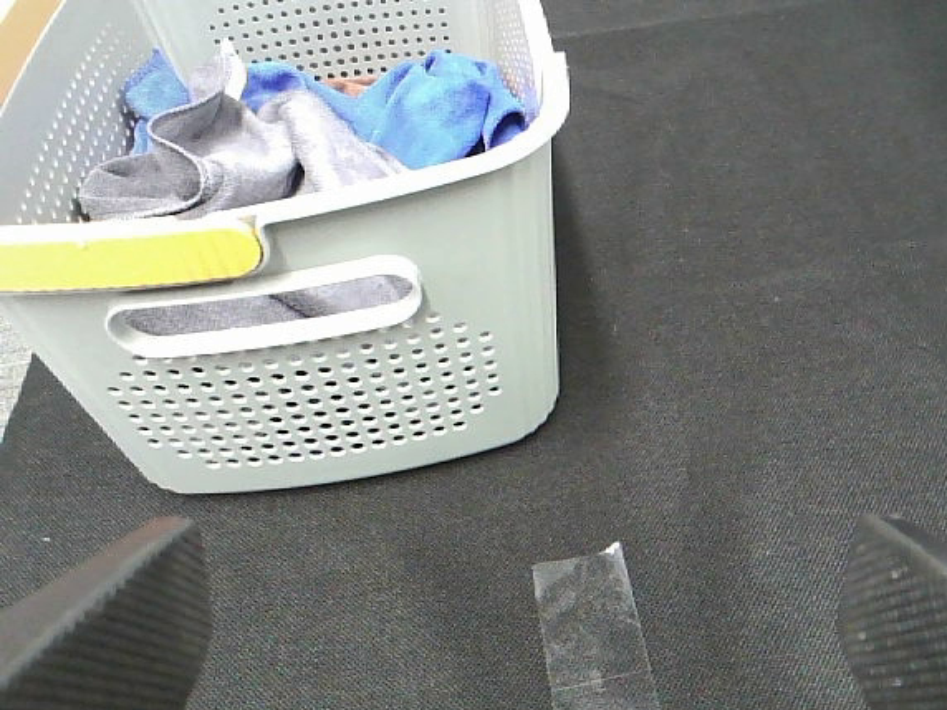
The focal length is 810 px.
Tell me whether the bright blue cloth near column 442, row 108 needs to go down or up in the image to reach the perforated grey basket near column 451, row 373.
=> down
In this image, should the gripper shift left or right to narrow the gap between itself and the bright blue cloth near column 442, row 108?
=> left
Relative to the perforated grey basket near column 451, row 373, is the gripper on the right or the left in this photo?
=> right
